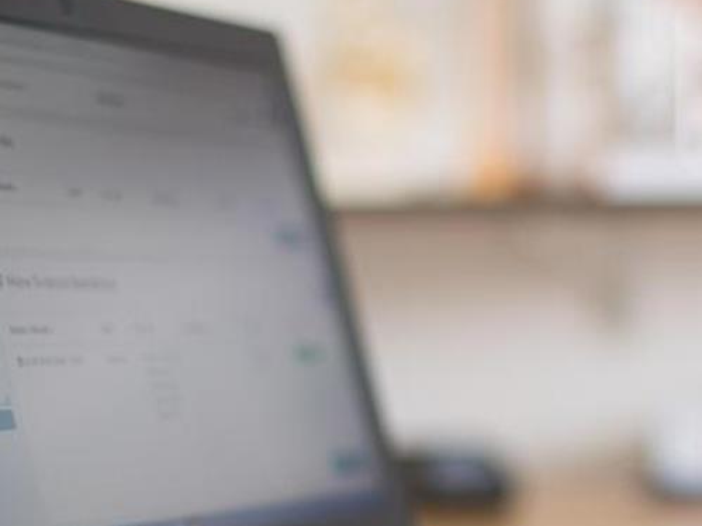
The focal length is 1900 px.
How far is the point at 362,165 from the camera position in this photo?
2019 millimetres

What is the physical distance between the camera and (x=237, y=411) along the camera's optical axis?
97 centimetres

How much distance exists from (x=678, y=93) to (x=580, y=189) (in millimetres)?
155

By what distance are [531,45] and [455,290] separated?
292 mm

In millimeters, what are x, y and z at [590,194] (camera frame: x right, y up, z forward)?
(249, 72, 1972)

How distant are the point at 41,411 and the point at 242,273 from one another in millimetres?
218

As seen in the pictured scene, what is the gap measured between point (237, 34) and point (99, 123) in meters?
0.16

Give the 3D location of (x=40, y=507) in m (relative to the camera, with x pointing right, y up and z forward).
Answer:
(-0.13, -0.10, 0.79)

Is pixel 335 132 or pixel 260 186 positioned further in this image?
pixel 335 132

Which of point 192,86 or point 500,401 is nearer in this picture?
point 192,86

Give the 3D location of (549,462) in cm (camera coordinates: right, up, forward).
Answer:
(23, -23, 215)

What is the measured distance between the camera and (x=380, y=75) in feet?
6.85

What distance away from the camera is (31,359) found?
0.81 m

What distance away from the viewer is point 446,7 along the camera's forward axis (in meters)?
2.19

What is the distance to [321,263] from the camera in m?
1.10

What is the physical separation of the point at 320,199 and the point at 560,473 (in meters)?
1.10

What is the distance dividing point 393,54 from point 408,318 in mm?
312

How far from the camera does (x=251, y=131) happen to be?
106 centimetres

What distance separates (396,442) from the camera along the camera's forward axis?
2198mm

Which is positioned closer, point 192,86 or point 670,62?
point 192,86

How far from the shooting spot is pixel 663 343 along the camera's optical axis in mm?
2120
